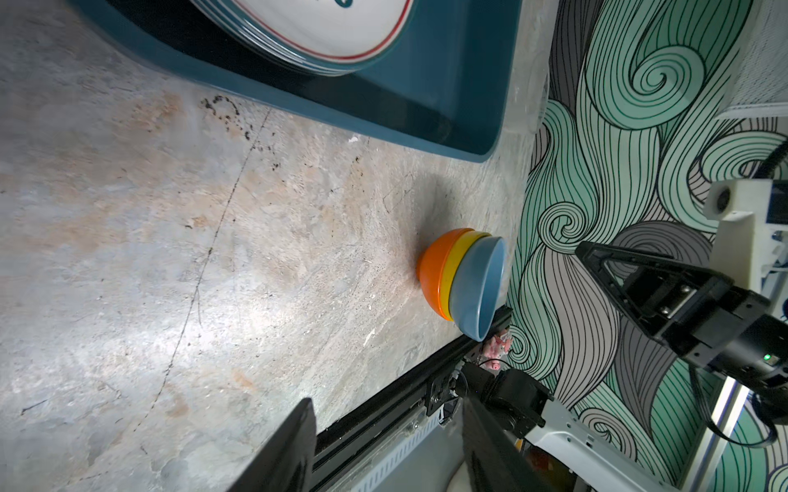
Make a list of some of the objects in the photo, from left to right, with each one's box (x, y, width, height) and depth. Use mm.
- white plate: [232, 0, 182, 64]; 188 mm
- orange bowl: [417, 228, 56, 92]; 329 mm
- yellow bowl: [439, 230, 51, 91]; 310 mm
- blue bowl: [449, 237, 57, 105]; 284 mm

